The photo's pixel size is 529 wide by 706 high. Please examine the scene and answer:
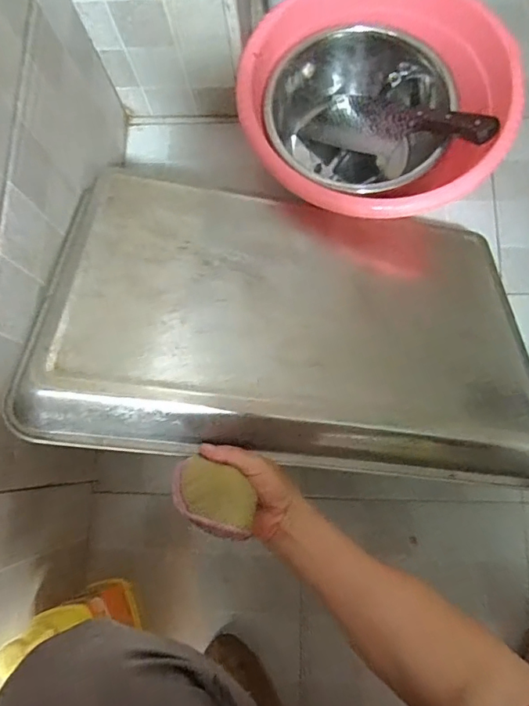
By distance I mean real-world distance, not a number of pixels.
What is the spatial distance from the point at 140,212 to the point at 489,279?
0.449 meters

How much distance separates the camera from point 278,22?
0.666m

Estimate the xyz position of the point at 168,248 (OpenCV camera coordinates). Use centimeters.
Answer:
(-11.0, -12.0, 55.7)

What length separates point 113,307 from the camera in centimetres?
49.1

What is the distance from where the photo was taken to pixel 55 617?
0.485 meters

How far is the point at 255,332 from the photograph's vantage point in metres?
0.501

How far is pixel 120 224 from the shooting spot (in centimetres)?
56.3

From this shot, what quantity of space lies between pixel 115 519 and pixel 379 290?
0.467 meters

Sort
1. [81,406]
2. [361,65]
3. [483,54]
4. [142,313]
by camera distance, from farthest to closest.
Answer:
1. [361,65]
2. [483,54]
3. [142,313]
4. [81,406]

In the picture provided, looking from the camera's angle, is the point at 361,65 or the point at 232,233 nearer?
the point at 232,233

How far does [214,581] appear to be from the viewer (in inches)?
25.94

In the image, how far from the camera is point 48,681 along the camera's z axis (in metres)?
0.322

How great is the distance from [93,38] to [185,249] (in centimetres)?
35.6

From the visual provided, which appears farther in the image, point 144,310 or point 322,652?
point 322,652

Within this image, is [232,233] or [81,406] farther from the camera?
[232,233]

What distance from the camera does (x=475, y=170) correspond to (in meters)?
0.620

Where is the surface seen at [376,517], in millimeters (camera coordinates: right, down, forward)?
(156, 230, 679)

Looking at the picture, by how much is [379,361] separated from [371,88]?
477 millimetres

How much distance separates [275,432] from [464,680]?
0.786 feet

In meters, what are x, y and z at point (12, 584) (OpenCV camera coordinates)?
(-0.259, 0.238, 0.499)

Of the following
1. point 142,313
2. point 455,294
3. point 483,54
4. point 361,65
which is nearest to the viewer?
point 142,313

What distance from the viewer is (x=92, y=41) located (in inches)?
26.25

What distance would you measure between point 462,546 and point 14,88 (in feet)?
2.470
